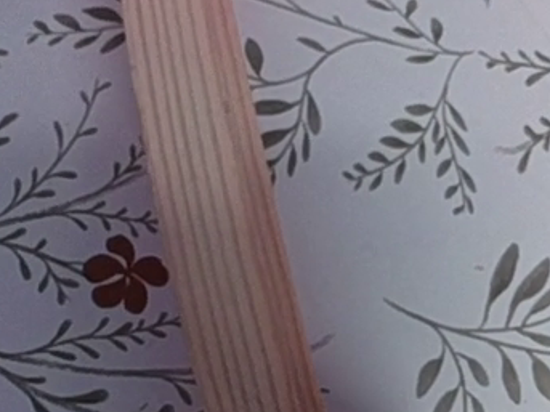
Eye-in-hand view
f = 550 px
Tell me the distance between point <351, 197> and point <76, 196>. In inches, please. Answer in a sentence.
The vector from point <351, 197> to point <76, 196> has a length of 2.1 in.
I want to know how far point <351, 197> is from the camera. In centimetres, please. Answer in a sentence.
From the viewpoint of this photo, point <351, 197> is 10.6 cm away.
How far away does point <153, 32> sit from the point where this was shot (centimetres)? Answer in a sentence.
The distance between the lens and point <153, 32> is 9.6 cm.
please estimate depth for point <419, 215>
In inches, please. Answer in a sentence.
From the viewpoint of this photo, point <419, 215> is 4.3 in away.
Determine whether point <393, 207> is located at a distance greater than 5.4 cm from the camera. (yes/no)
Yes.
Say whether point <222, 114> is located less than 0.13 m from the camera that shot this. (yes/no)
Yes.
